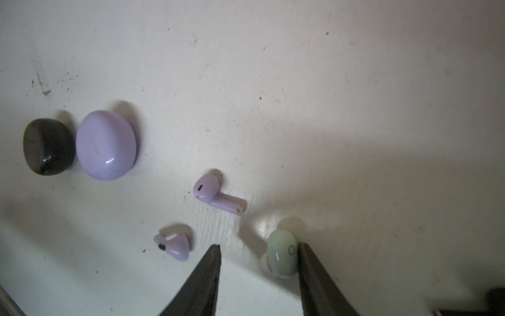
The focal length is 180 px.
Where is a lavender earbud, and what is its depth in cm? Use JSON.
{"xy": [206, 189], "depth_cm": 10.4}
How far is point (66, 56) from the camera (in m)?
0.16
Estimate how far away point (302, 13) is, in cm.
9.1
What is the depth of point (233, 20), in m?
0.10
